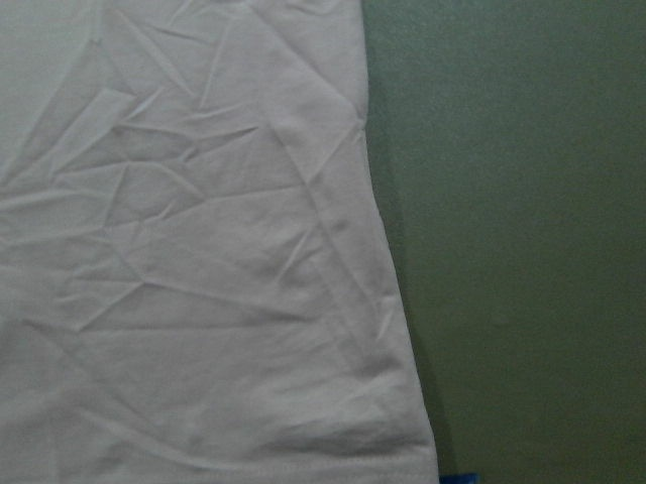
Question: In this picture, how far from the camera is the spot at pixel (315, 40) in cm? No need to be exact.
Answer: 20 cm

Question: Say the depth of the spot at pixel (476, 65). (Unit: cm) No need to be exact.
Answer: 19 cm

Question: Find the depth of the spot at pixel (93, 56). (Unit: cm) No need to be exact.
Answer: 20 cm

